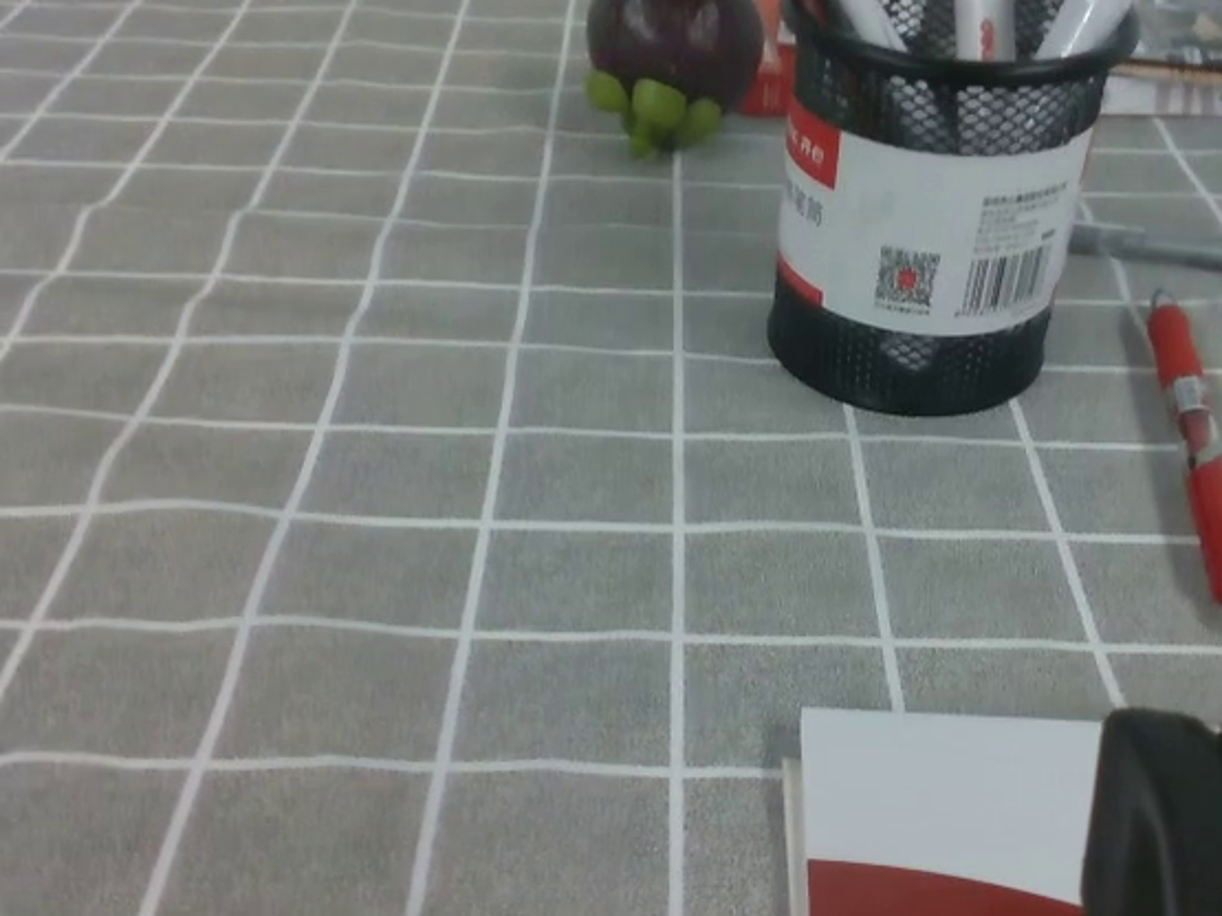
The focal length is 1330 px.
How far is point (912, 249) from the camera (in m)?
0.346
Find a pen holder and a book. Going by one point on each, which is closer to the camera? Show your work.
Pen holder: pixel (932, 190), depth ≈ 33.5 cm
Book: pixel (936, 826), depth ≈ 26.4 cm
Depths: 26.4 < 33.5
Answer: book
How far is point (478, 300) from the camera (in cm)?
41.8
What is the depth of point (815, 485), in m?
0.351
